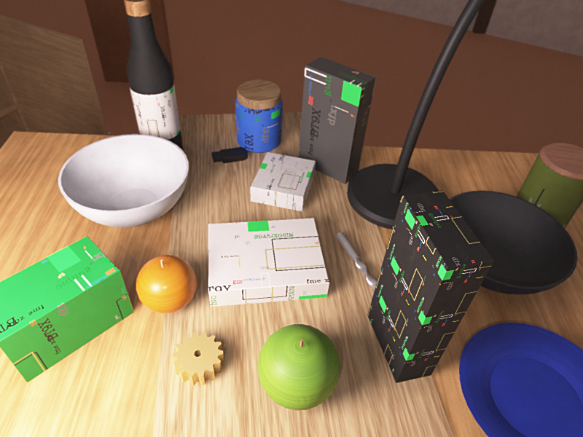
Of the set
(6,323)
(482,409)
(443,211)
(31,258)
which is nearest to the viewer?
(443,211)

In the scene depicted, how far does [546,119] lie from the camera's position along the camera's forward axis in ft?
7.859

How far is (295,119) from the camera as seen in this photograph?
0.809 metres

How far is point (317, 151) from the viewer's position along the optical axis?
684mm

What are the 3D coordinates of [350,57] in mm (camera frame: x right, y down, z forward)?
(365, -992, 2815)

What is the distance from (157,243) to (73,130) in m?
1.011

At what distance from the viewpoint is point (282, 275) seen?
20.45 inches

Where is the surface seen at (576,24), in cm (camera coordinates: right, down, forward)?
(180.5, -122.9, 289.8)

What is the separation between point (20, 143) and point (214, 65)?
2068 mm

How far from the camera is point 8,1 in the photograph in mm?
3187

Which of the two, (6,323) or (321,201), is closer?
(6,323)

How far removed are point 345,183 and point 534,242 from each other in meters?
0.266

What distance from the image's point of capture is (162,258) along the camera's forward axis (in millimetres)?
494

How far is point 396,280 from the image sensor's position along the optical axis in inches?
16.93

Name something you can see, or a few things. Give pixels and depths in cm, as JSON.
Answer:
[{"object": "box", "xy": [265, 262], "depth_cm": 53.2}]

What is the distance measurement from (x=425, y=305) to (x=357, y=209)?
267 mm

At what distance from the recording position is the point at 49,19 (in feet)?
9.847

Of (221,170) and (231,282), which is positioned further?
(221,170)
